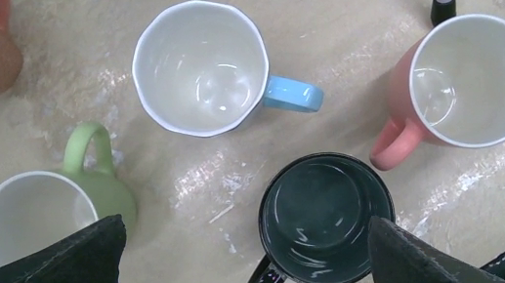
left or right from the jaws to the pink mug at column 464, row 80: Right
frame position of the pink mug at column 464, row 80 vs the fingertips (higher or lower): Higher
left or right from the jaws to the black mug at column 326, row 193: Right
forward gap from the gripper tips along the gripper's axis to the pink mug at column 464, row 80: 19.6 cm
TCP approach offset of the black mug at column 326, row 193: 12.9 cm
